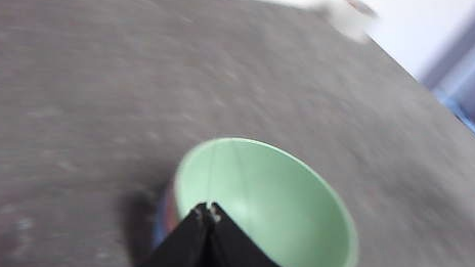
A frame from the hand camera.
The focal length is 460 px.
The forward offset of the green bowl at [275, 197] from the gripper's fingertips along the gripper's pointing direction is 27.9 cm.
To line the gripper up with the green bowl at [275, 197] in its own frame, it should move 6.3 cm to the right and 14.7 cm down.
